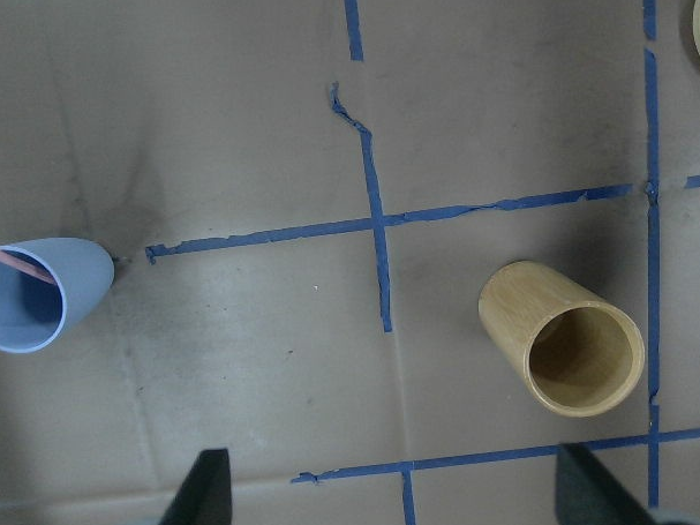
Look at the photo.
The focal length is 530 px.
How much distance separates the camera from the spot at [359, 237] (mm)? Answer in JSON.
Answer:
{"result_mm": 465}
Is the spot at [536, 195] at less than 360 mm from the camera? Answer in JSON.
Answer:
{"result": false}
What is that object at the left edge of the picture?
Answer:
It is a blue cup lying on its side with something pink inside.
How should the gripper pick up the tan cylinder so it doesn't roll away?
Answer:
Close the fingers gently across its curved sides and lift it slowly.
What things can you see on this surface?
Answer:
Blue cup, pink item, tan cylinder, blue tape
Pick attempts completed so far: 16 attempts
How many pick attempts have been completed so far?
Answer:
So far, 16 attempts have been completed.
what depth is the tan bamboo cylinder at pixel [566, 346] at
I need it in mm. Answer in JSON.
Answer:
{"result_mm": 445}
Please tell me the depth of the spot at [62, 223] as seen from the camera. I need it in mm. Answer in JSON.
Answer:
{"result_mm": 469}
